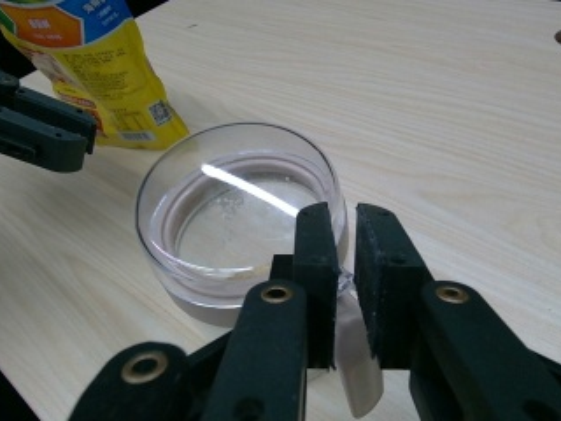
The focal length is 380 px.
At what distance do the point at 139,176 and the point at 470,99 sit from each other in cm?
29.5

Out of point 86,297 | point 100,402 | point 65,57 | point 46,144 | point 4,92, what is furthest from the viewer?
point 65,57

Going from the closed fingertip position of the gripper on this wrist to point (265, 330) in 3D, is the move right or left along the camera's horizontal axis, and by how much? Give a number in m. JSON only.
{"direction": "left", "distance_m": 0.020}

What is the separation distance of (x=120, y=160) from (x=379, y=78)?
255 mm

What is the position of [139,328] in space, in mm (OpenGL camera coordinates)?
(-84, -71, -234)

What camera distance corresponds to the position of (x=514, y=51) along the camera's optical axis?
0.36 m

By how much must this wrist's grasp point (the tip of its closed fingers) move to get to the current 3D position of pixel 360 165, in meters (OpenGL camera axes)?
(0.045, 0.041, -0.182)

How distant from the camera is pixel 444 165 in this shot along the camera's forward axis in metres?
0.28

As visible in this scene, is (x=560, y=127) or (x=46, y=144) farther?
(x=560, y=127)

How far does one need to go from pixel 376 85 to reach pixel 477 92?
92 mm

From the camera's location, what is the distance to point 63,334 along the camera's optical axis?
0.793 feet

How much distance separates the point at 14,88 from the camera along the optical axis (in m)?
0.23

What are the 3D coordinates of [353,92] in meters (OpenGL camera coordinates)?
(0.070, 0.113, -0.360)

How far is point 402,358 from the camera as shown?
7.9 centimetres

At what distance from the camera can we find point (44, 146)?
204 millimetres

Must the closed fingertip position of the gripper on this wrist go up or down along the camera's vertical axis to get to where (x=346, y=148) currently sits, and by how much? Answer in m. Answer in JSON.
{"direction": "up", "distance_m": 0.057}

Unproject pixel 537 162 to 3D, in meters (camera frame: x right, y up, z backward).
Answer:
(0.190, 0.036, -0.266)

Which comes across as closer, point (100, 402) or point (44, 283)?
point (100, 402)

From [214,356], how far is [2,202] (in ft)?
1.14

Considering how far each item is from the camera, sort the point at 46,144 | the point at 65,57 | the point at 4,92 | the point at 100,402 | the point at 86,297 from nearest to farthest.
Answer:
the point at 100,402 → the point at 46,144 → the point at 4,92 → the point at 86,297 → the point at 65,57

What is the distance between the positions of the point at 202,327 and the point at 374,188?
5.91 inches

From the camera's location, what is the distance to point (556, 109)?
299 mm

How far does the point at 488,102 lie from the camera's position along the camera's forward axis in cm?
31.8

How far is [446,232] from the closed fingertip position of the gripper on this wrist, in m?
0.16

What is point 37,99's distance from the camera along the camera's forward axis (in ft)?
0.77

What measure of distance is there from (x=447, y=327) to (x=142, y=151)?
13.09 inches

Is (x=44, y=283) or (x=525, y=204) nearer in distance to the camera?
(x=525, y=204)
